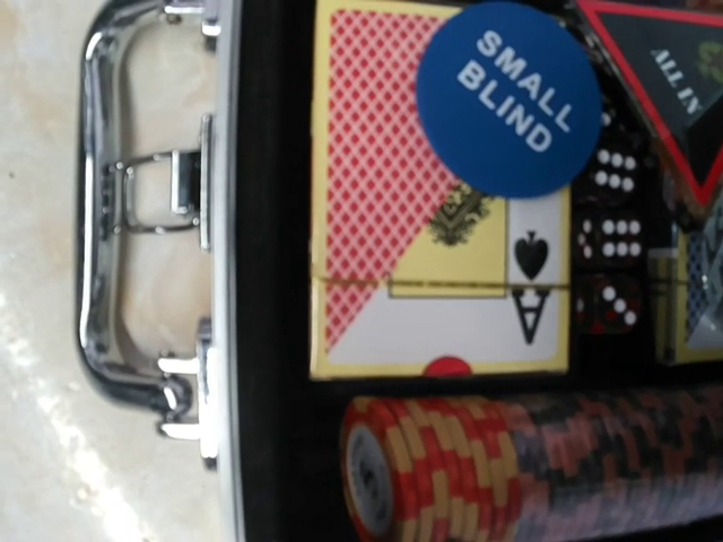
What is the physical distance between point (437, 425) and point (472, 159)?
0.061 metres

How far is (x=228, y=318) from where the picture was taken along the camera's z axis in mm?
119

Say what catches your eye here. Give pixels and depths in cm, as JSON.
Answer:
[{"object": "triangle marker", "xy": [678, 68], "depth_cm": 13.0}, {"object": "red-backed card deck", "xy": [384, 203], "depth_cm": 13.1}]

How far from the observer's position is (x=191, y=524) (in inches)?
5.91

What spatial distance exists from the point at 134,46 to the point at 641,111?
0.133 metres

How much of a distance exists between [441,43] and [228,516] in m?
0.118

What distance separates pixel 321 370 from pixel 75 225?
7.2 centimetres

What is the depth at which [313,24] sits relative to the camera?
0.422 ft

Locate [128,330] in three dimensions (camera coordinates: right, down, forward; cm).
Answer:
(-6.0, 1.6, 14.6)

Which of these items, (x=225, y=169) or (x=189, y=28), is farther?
(x=189, y=28)

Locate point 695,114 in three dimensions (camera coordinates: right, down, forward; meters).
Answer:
(0.085, -0.039, 0.129)

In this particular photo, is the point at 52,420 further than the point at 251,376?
Yes

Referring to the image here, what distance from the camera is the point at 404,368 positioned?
5.21 inches

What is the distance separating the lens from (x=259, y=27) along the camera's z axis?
118 mm

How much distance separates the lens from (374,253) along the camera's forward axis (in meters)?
0.131

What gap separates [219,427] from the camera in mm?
119

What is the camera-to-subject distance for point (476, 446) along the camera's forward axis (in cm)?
12.1
